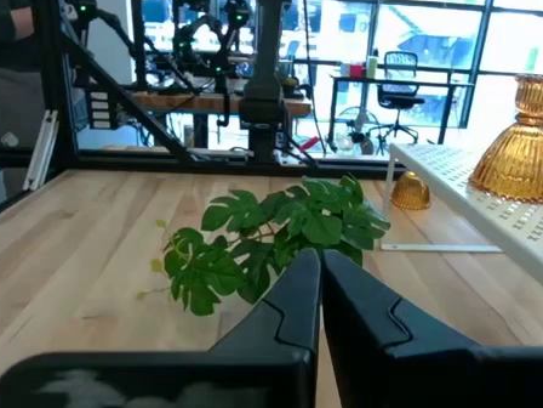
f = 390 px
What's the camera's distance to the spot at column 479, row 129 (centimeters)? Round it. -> Roughly 359 cm
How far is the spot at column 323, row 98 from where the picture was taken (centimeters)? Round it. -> Roughly 343 cm
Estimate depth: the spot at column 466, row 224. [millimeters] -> Roughly 582 mm
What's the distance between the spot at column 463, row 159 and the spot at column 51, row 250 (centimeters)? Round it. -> Roughly 47 cm
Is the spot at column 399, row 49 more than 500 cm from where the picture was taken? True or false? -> False
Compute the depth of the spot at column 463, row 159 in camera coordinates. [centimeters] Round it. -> Roughly 40 cm
